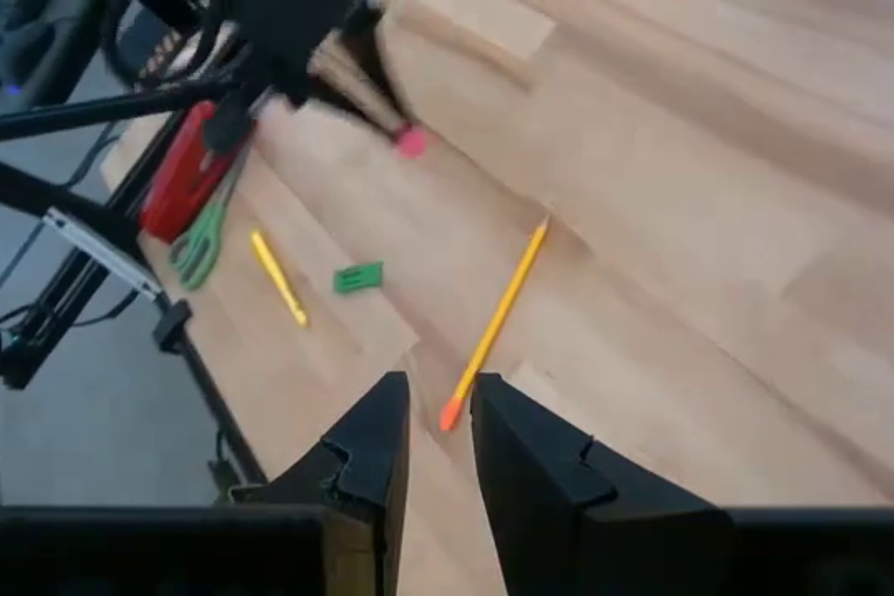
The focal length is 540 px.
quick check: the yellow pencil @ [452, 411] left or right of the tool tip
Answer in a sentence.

In the photo, the yellow pencil @ [452, 411] is found to the right of the gripper.

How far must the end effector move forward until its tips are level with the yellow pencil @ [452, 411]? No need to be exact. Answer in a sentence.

The along-axis distance from the fingertips to the yellow pencil @ [452, 411] works out to 26 cm.

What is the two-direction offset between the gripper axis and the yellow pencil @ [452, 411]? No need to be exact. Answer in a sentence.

In the gripper's frame, pointing the fingers straight at the yellow pencil @ [452, 411] calls for a shift of 3 cm right and 17 cm down.

